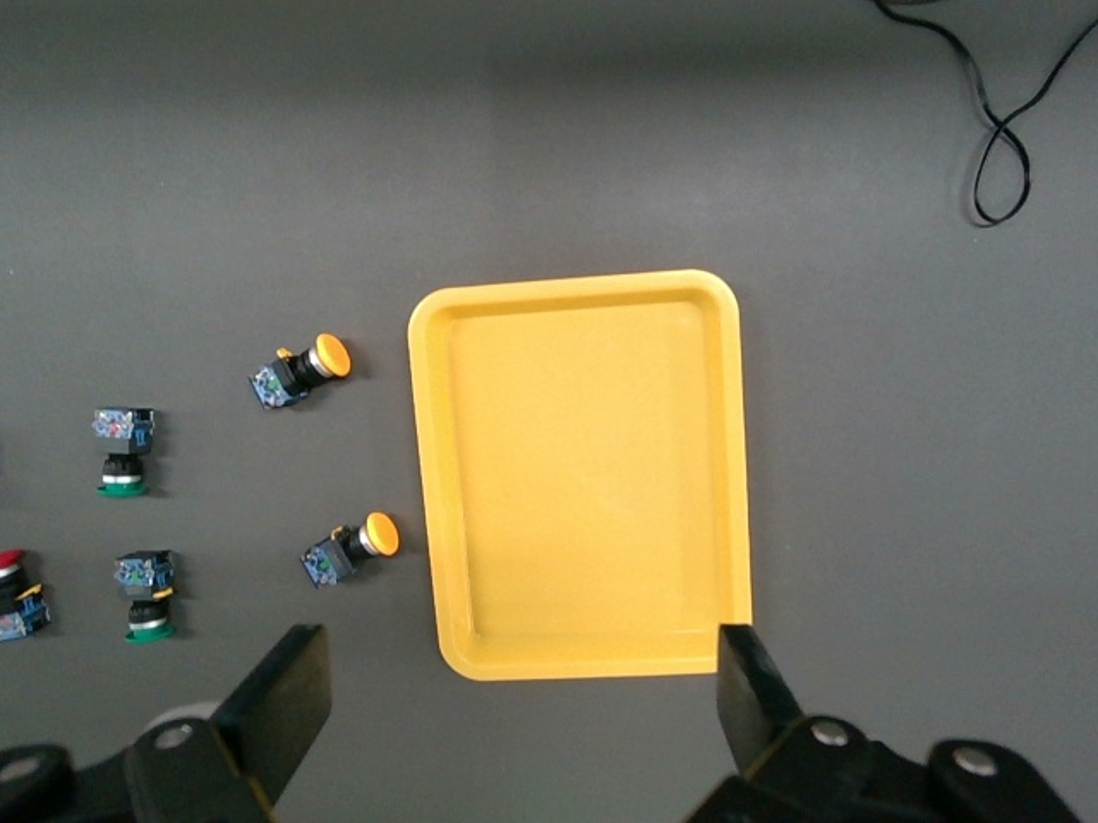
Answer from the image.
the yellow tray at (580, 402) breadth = 26.4 cm
